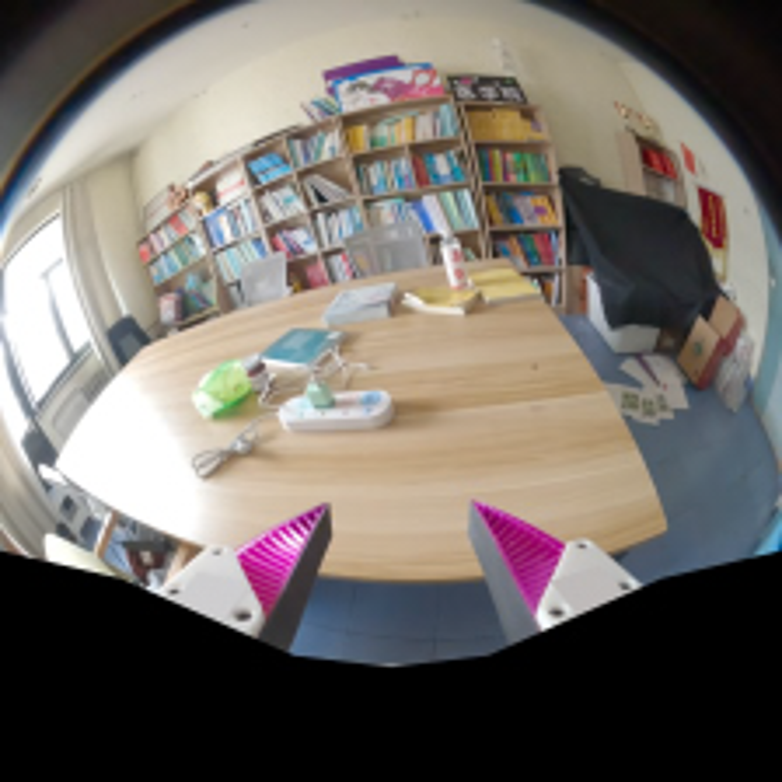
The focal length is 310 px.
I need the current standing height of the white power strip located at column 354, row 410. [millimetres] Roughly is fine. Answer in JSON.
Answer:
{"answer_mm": 32}
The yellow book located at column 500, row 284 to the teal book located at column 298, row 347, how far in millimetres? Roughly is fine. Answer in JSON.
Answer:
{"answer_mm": 663}
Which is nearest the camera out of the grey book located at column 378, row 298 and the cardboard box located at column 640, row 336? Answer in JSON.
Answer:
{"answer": "grey book"}
